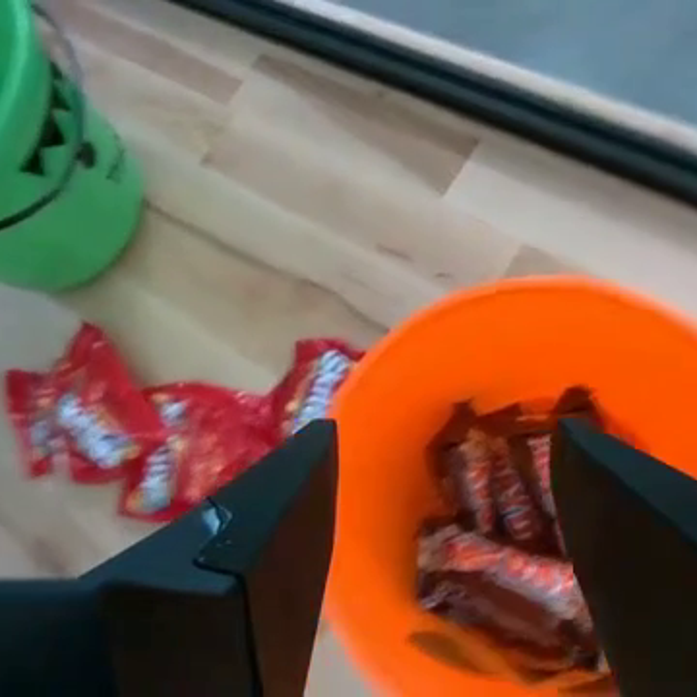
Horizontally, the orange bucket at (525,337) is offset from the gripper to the right.
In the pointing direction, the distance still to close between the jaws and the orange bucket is 125 mm.
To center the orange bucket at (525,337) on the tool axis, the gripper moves 36 mm to the right and 25 mm down.
